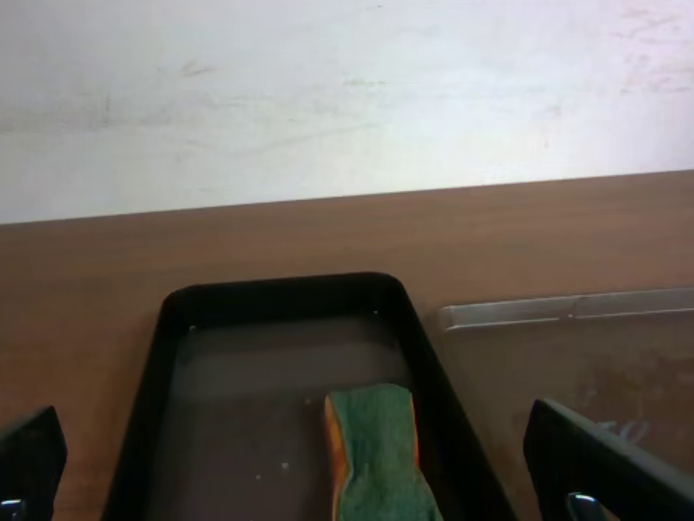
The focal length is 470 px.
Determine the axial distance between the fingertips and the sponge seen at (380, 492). About 8.7cm
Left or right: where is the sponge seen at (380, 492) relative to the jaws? Right
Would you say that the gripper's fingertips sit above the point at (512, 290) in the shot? No
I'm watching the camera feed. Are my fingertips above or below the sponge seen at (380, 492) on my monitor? Above
